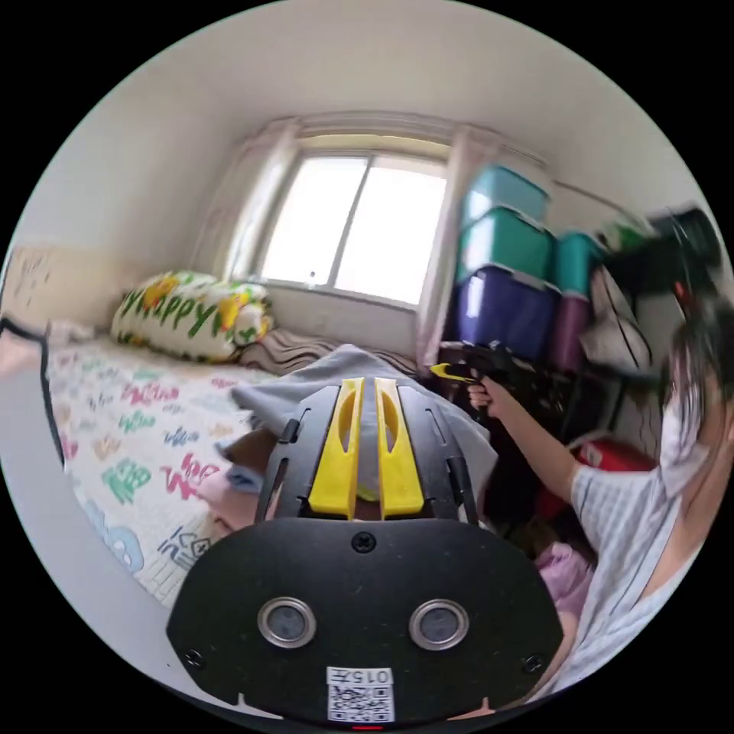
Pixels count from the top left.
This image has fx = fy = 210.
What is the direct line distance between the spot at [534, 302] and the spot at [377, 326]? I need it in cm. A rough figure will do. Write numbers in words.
Ninety-one centimetres.
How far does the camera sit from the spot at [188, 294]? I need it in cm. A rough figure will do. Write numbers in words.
Eighty-seven centimetres.
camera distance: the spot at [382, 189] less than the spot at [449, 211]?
No.
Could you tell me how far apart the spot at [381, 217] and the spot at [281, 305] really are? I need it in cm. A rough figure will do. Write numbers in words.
One hundred three centimetres.
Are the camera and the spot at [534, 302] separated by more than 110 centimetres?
No.
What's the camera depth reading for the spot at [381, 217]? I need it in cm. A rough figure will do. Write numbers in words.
One hundred forty-two centimetres.
